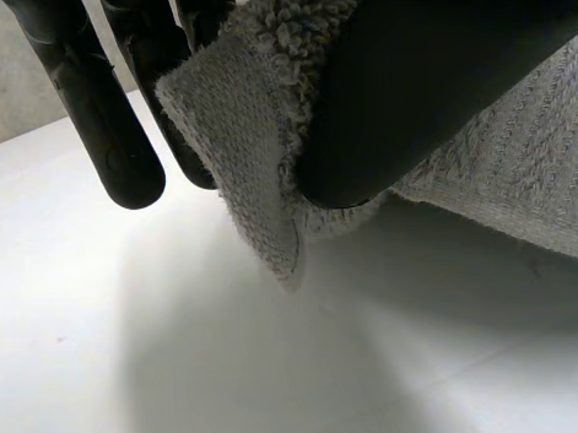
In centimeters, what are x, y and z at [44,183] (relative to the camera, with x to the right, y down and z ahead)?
(-20.9, -2.8, 40.2)

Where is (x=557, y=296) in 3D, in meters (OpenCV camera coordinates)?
(0.087, 0.026, 0.159)

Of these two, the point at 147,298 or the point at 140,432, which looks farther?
the point at 147,298

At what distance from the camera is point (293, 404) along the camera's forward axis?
15.3cm

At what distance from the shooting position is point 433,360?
0.152 meters

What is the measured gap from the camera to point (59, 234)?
309mm

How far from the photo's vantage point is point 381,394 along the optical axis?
0.484 ft

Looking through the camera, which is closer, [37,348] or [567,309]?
[567,309]

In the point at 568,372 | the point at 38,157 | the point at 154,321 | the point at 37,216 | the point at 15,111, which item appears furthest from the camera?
the point at 15,111

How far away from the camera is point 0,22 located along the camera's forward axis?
525 millimetres

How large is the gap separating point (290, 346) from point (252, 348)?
0.58 inches

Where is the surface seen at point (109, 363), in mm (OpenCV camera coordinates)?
(-72, 59, 195)

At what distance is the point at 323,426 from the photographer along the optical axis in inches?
5.67

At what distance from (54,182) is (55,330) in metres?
0.210

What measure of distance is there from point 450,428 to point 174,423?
87 millimetres

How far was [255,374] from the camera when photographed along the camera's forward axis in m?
0.168

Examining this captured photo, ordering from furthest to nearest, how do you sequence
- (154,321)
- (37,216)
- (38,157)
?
(38,157) → (37,216) → (154,321)

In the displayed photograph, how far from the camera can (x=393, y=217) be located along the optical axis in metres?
0.219

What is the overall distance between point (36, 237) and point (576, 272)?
1.007 feet

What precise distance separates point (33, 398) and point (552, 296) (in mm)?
196

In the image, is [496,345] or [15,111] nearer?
[496,345]

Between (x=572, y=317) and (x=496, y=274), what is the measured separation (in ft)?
0.094

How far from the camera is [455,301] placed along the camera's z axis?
0.169 metres
